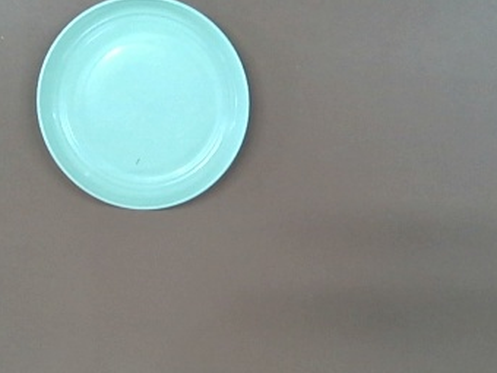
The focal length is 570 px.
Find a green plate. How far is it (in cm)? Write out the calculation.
Pixel: (141, 103)
Endpoints: (35, 102), (250, 102)
Apparent size = 250 - 35 = 215 px
True size ≈ 20.1 cm
Distance from the camera = focal length · true size / apparent size = 570 · 20.1 / 215 = 53.3 cm
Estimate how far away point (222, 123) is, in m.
0.546
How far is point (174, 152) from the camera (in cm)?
56.1
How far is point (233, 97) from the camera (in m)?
0.535
